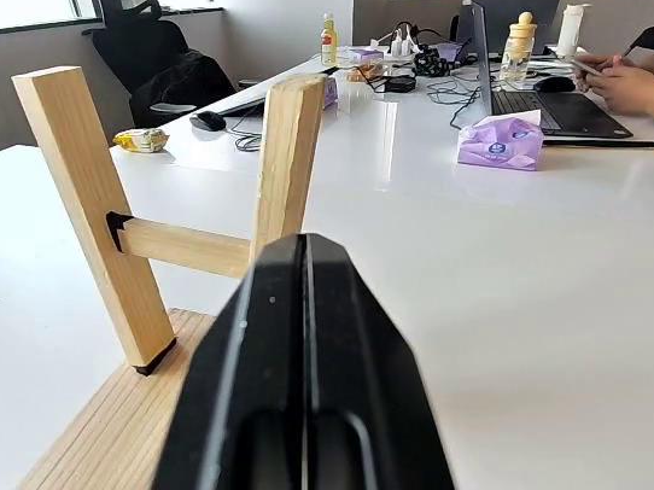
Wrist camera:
Is it correct to say that the wooden bar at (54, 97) sits nearer to the camera than the purple tissue pack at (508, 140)?
(1) no (2) yes
2
If a cursor that belongs on the purple tissue pack sat on the wooden bar instead, which way would it be off, right or left?
(1) right (2) left
2
To nest the wooden bar onto the purple tissue pack, which horizontal direction must the wooden bar move as the camera sees it: left or right?
(1) right (2) left
1
Would the wooden bar need a longer hook than the purple tissue pack to pull it in to the camera?
(1) no (2) yes
1
